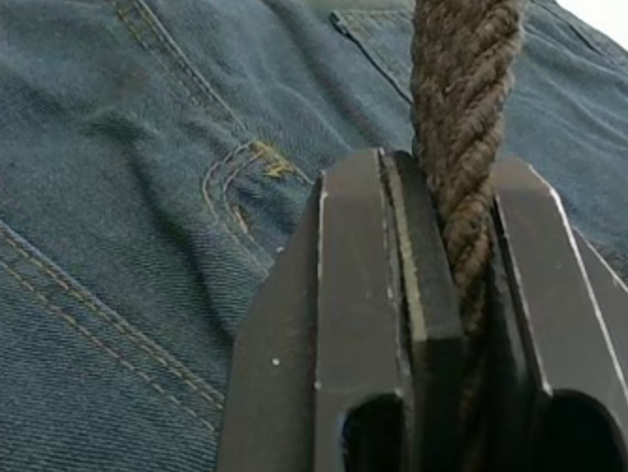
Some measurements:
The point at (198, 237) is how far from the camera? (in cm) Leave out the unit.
19.9
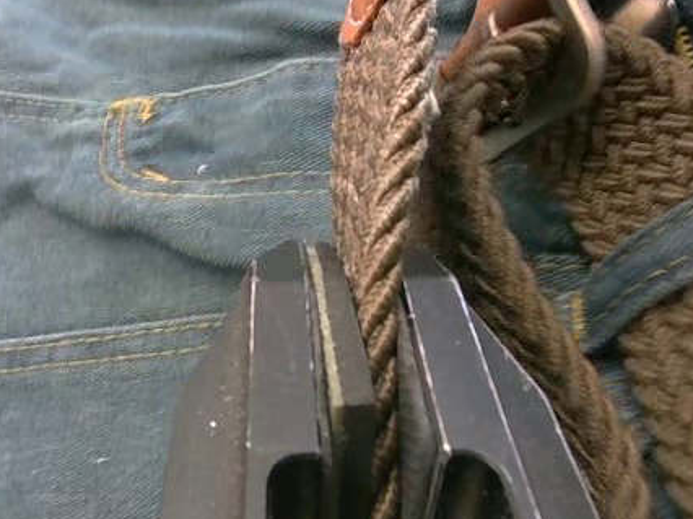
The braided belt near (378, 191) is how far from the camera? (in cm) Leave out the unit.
7.3
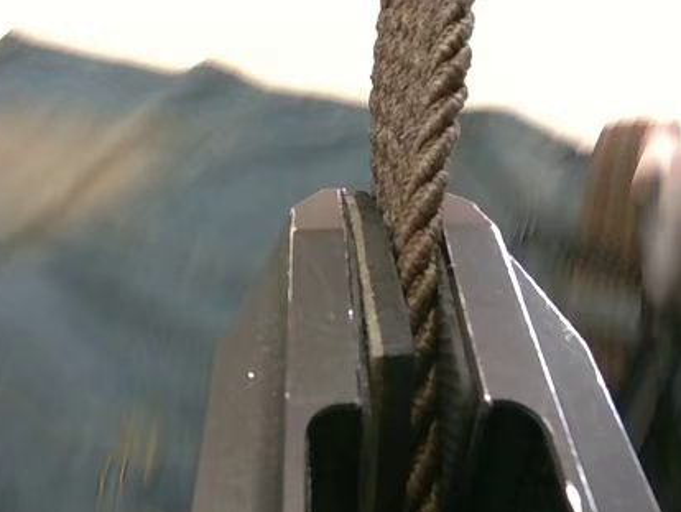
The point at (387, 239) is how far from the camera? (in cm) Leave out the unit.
7.2
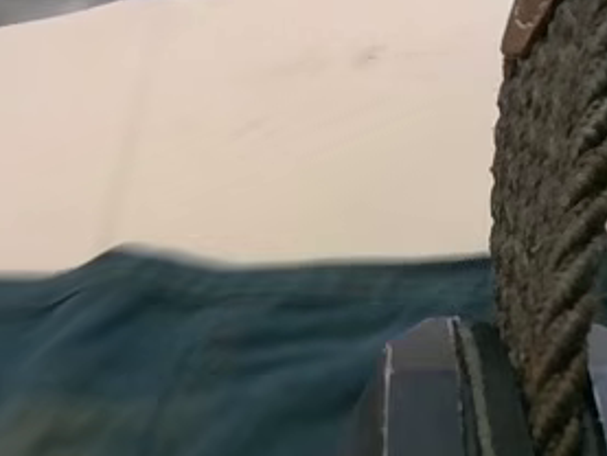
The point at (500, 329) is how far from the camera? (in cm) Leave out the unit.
7.9
